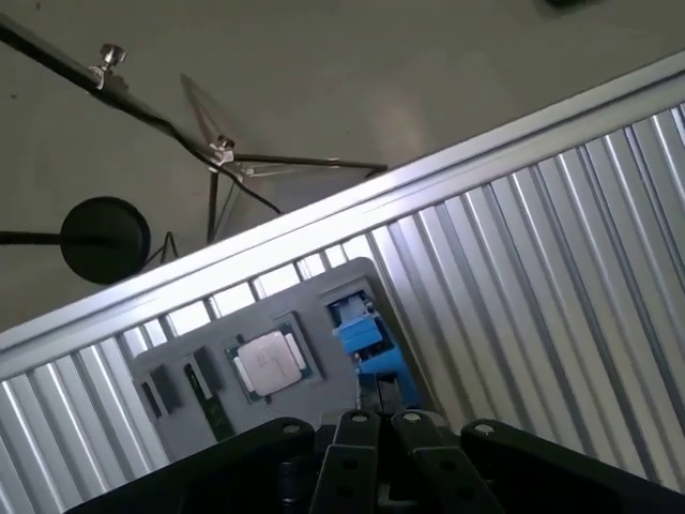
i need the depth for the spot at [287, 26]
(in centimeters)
115.6

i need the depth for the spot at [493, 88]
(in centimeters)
114.4

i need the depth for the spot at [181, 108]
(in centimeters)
115.9

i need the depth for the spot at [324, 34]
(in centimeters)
115.4

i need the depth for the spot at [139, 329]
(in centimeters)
34.4

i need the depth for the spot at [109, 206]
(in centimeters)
113.3

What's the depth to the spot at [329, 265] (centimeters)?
34.1

